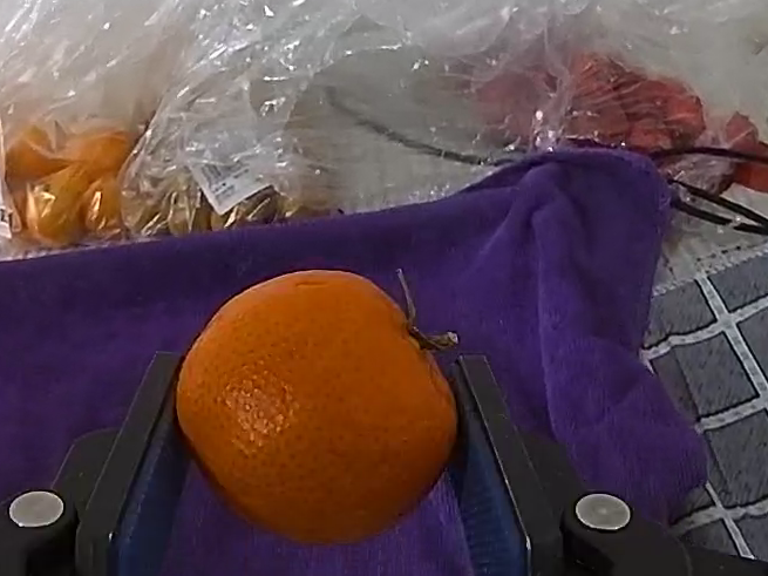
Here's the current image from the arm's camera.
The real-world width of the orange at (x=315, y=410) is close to 4 cm.
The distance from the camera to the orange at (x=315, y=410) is 9 cm.
